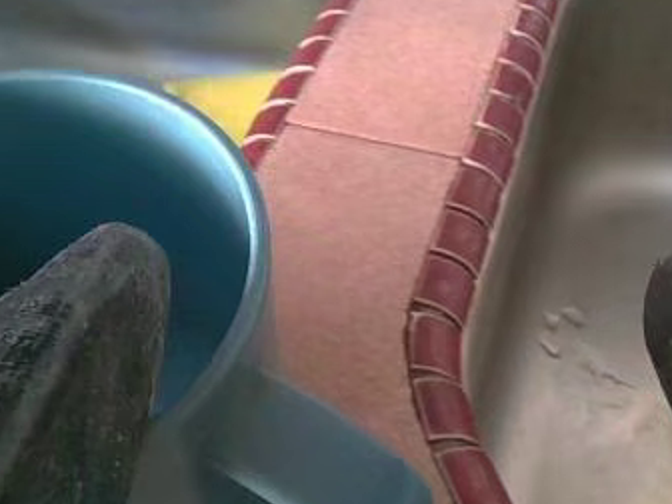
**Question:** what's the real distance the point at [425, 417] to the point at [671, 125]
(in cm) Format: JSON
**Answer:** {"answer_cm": 29.6}

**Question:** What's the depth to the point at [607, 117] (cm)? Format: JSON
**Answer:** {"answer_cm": 43.4}

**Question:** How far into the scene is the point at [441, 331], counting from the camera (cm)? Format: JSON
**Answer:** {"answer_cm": 22.2}

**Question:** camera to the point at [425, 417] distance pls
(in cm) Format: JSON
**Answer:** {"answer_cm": 20.3}

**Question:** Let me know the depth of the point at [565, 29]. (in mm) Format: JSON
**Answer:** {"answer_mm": 346}

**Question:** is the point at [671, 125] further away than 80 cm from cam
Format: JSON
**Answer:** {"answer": false}

